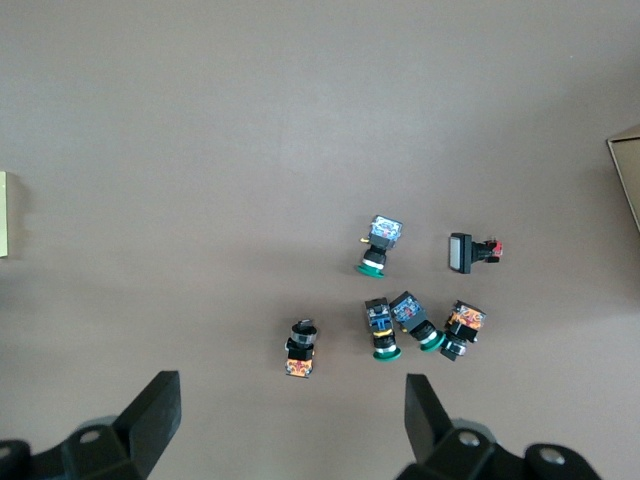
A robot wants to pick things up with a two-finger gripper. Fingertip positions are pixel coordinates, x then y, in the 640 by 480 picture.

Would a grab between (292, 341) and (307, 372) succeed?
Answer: No

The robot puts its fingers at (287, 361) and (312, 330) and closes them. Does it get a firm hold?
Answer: No

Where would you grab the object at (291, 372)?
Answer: [[279, 343], [320, 349]]

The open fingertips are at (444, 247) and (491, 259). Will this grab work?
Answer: No

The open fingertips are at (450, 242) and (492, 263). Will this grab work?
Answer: No

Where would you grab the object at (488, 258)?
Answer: [[473, 268], [475, 233]]

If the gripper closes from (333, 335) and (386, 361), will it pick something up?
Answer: No

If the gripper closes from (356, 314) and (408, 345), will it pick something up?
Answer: Yes

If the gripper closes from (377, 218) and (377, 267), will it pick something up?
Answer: No

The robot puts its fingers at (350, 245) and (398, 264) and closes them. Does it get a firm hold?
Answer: Yes

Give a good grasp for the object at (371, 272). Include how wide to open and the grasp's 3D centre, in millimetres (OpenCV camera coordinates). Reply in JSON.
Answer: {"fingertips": [[358, 238], [398, 252]], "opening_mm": 55, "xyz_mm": [74, 5, 515]}

